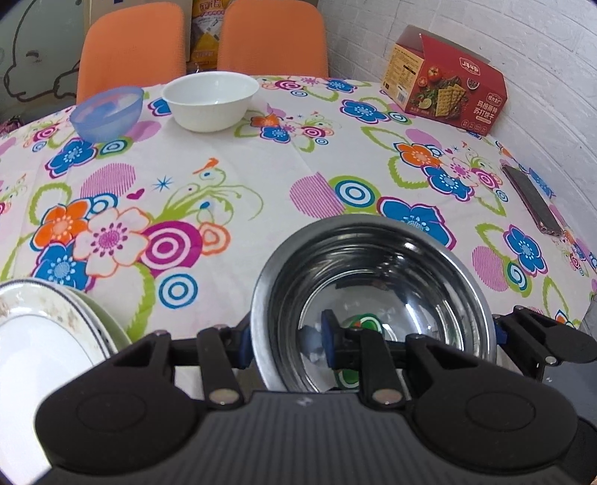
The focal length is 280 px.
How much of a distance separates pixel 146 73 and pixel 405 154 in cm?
76.9

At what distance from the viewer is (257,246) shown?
20.6cm

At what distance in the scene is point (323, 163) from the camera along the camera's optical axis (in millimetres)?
286

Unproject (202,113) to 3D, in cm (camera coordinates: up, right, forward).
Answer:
(13.8, -11.0, 24.8)

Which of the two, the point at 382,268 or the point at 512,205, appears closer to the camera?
the point at 382,268

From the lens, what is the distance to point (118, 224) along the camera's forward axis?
19.0cm

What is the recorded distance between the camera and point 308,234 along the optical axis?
152 millimetres

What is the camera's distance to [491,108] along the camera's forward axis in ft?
1.406

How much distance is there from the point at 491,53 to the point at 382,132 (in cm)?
42.2

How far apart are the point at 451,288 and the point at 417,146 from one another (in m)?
0.272

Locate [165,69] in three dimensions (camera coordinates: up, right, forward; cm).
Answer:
(52.1, -41.7, 60.9)

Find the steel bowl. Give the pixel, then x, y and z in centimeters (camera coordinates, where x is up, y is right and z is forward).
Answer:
(373,291), at (-2.9, 4.3, 18.1)

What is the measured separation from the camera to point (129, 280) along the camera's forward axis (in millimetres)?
166

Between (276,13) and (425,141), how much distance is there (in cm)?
71.6

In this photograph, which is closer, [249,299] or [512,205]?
[249,299]

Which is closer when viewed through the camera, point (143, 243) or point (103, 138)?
point (143, 243)

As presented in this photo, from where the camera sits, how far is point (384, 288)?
182 mm

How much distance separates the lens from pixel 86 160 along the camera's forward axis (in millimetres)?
230
